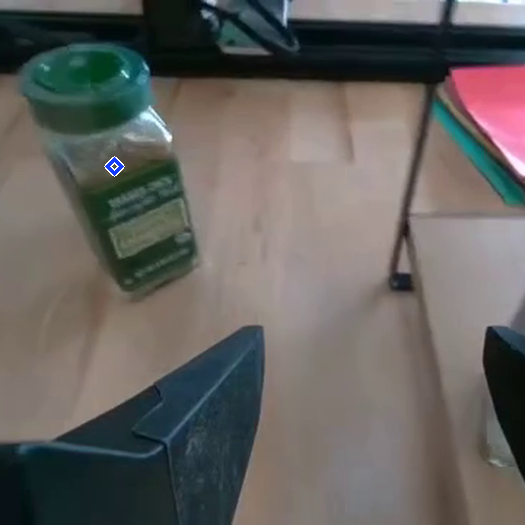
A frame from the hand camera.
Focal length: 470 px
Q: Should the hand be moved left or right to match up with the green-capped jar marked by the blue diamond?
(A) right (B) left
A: B
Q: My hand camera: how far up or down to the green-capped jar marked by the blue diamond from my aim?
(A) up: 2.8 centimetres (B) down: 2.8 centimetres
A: A
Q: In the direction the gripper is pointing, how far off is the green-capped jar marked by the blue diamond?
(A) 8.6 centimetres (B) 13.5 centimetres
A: A
